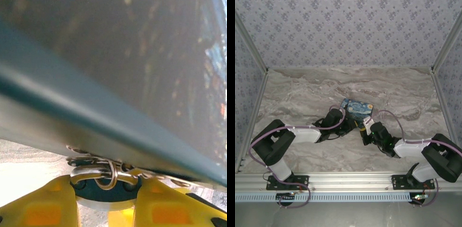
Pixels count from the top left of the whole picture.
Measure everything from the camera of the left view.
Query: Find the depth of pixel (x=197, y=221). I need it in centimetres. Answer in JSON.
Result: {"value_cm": 6.3}
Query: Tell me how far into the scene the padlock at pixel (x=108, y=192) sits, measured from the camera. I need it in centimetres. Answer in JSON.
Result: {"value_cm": 7.8}
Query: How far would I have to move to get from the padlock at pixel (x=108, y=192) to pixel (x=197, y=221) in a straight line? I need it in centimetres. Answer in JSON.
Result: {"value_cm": 2.8}
